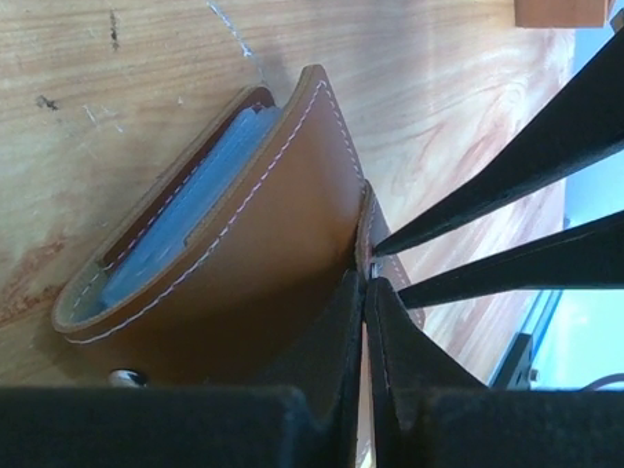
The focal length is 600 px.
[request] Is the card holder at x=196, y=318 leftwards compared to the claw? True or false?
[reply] true
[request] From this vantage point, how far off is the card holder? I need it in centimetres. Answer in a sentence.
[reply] From the viewpoint of this photo, the card holder is 10.6 cm away.
